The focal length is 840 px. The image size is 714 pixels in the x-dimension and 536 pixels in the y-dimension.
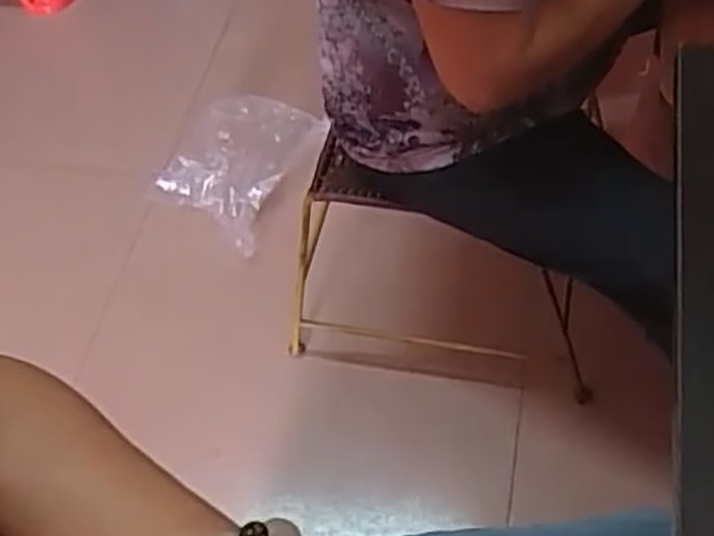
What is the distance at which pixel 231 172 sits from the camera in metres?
1.19

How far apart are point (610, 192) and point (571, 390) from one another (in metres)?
0.44

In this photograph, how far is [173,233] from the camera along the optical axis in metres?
1.32

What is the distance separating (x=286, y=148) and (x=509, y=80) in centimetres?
67.2

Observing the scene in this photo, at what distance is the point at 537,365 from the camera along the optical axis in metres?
1.07

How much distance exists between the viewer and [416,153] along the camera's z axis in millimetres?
748

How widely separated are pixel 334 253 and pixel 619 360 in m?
0.40

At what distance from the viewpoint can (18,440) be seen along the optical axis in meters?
0.31

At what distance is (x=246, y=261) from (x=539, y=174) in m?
0.67

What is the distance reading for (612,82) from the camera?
1.16 m

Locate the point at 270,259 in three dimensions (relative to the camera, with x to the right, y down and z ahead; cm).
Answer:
(-12.1, -1.8, 126.5)

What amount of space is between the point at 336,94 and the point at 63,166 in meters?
0.68

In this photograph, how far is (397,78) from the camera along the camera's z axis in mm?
710

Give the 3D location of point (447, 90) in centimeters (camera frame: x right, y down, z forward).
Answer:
(7.6, -14.7, 67.4)

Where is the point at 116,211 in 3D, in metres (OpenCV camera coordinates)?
(-0.361, -0.093, 1.340)

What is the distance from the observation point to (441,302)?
1133 millimetres

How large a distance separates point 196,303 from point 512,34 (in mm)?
887

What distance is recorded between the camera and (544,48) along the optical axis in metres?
0.62
